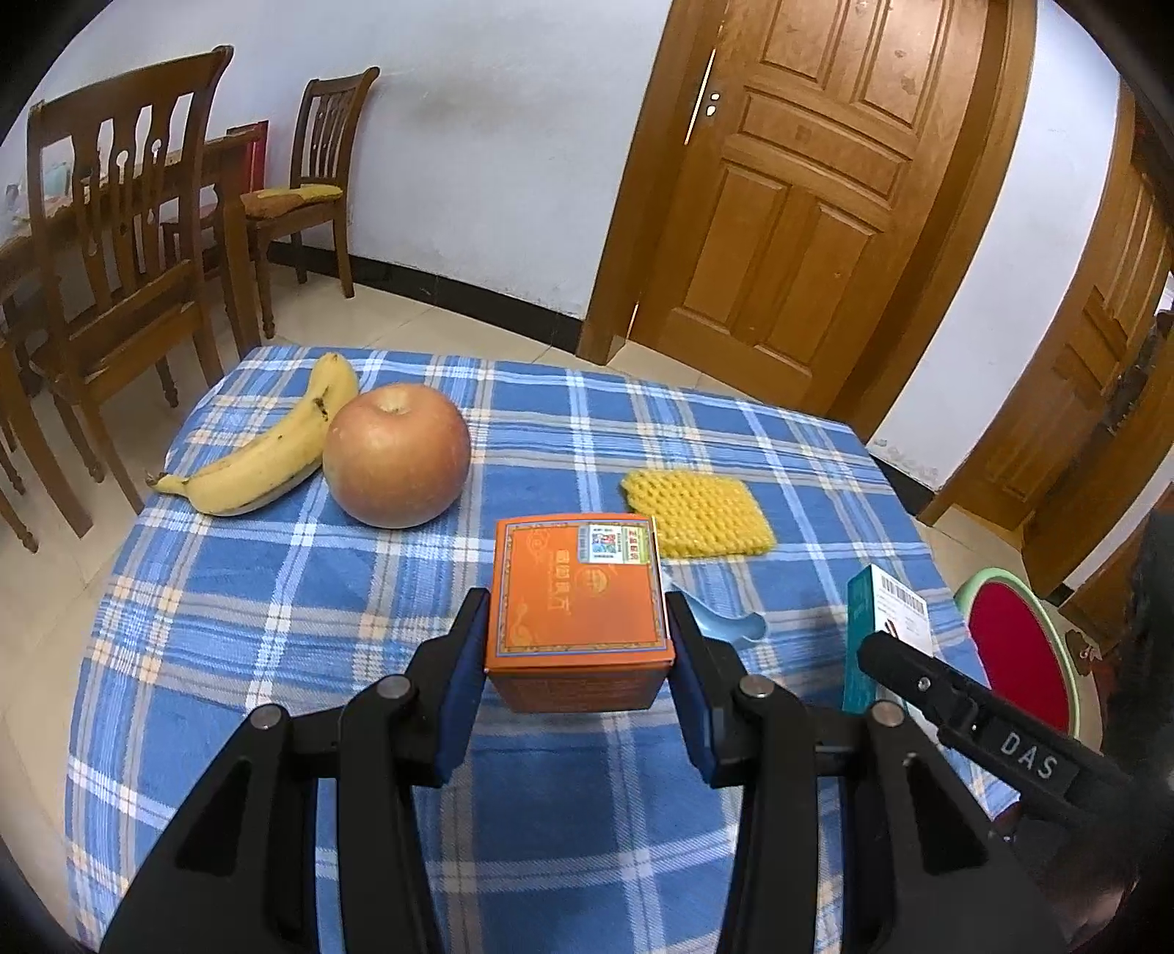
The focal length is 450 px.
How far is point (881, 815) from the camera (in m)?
0.04
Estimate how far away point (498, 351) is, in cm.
138.8
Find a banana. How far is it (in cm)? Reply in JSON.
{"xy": [279, 459], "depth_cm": 18.7}
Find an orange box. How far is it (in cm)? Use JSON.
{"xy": [577, 601], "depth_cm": 10.6}
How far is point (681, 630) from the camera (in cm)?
9.8
